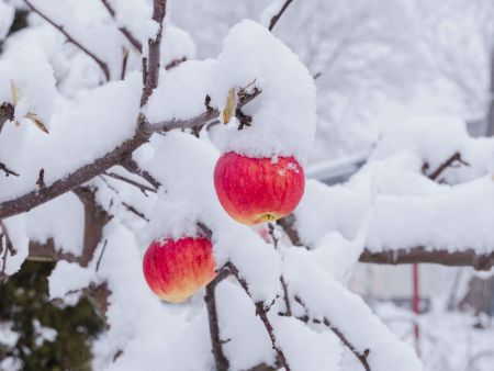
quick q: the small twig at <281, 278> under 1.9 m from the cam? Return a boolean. true
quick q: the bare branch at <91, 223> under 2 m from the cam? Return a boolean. true
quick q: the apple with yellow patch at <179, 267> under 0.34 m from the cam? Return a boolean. false
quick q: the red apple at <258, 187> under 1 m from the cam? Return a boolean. true
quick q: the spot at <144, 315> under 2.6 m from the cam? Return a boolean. true
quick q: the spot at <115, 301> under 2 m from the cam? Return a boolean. true
